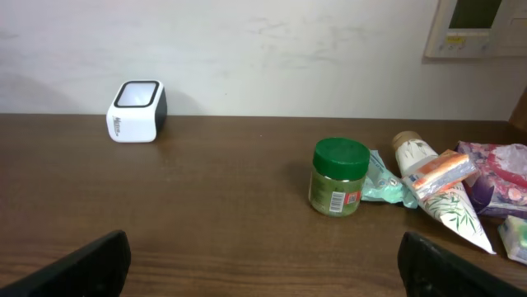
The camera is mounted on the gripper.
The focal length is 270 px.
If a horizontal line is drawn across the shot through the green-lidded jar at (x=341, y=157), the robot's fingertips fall below it.
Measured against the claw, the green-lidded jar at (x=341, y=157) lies right.
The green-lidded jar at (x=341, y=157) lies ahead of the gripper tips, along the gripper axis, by 0.209 m.
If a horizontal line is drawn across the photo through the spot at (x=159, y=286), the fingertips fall above it.
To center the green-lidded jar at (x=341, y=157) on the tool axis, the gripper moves 0.092 m right and 0.070 m down.
